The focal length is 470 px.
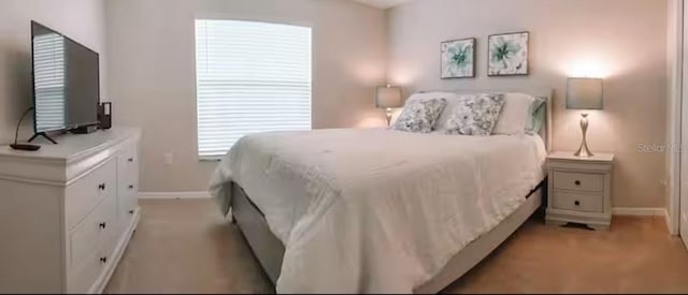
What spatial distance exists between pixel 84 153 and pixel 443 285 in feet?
5.65

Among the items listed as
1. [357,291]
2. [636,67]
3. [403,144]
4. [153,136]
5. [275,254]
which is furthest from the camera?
[153,136]

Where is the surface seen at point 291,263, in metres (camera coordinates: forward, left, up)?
(1.73, 0.19, -0.42)

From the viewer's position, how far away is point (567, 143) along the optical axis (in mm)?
3961

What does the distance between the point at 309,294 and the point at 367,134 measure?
2.25 meters

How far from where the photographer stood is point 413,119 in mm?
4164

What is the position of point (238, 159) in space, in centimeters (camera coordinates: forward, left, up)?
(336, 75, -8)

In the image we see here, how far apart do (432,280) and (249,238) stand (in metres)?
1.35

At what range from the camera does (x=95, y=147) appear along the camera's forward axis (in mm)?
2389

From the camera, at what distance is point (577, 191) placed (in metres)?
3.47

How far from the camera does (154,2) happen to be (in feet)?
14.5

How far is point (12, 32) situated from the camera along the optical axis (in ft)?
8.44

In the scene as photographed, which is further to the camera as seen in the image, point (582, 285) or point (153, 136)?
point (153, 136)

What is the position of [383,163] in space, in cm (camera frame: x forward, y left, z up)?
(208, -17, -7)

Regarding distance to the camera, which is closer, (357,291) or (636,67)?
(357,291)

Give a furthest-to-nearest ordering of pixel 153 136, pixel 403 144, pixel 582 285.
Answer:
pixel 153 136 → pixel 403 144 → pixel 582 285

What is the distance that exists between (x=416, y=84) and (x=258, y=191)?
298 cm

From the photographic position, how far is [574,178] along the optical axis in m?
3.49

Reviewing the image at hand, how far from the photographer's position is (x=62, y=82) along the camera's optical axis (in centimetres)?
268

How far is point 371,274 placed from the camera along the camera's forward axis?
1615 mm

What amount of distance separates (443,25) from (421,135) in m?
1.72

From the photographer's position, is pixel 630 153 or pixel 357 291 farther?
pixel 630 153

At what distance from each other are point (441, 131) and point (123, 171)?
2451 mm
